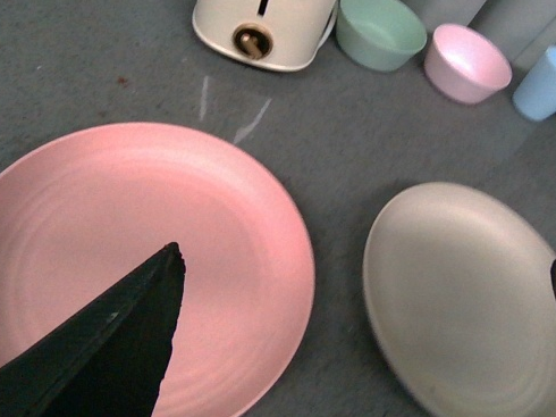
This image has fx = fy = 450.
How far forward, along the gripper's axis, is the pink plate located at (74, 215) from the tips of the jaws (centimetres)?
18.6 centimetres
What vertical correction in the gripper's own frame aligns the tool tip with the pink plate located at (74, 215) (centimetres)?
Down by 12.4 centimetres
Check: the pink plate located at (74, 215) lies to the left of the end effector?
Yes
